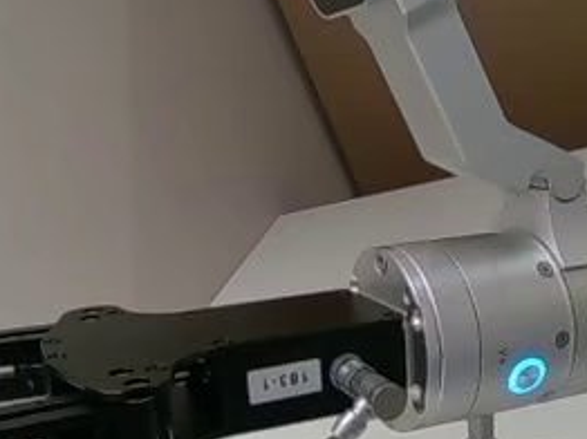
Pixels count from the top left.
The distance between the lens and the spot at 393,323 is 0.252 meters.
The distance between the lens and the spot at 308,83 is 0.903 meters.
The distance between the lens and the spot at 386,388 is 0.236 meters.
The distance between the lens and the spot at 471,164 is 0.264 meters.
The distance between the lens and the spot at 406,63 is 0.259 meters.
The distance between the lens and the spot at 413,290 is 0.254 meters.
